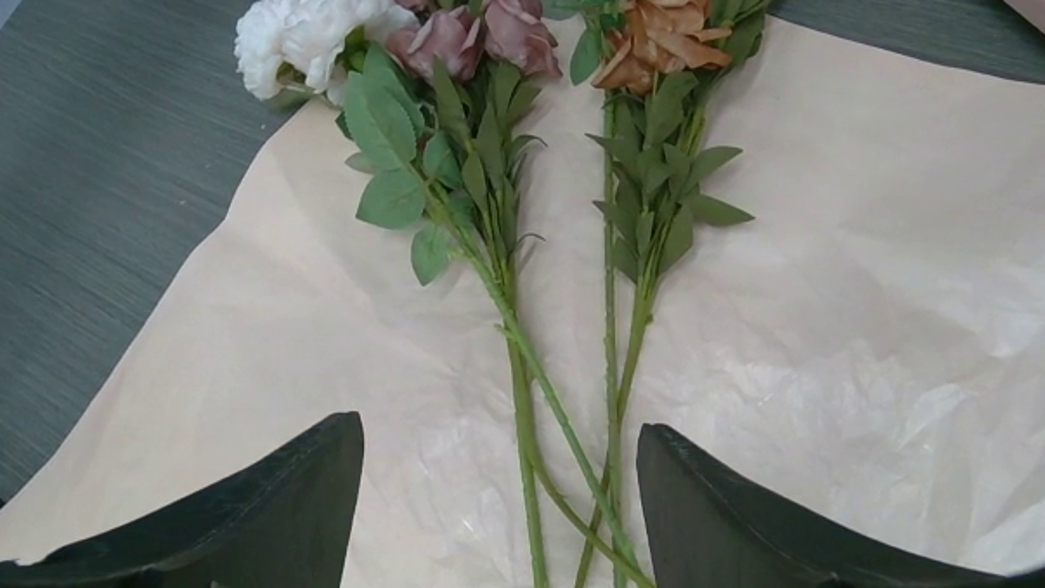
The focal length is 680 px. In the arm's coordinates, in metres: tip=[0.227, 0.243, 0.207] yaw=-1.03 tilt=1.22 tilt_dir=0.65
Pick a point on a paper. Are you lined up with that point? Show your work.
Paper: at (855, 342)
Going straight down, the gripper lands at: (605, 519)
Error right in the image: about 0.117 m
Error up in the image: about 0.077 m
Image right, in the arm's axes = (cos(yaw), sin(yaw)) = (cos(-1.03), sin(-1.03)) = (0.515, -0.857)
Image up, in the arm's axes = (-sin(yaw), cos(yaw)) = (0.857, 0.515)
Move = error right * image right + error up * image up = 0.117 * (0.515, -0.857) + 0.077 * (0.857, 0.515) = (0.126, -0.061) m
New position = tip + move = (0.227, 0.243) + (0.126, -0.061) = (0.353, 0.182) m
Length of the move = sqrt(0.126^2 + (-0.061)^2) = 0.140 m
Lined up (within 0.02 m)? 0.140 >= 0.02, so no
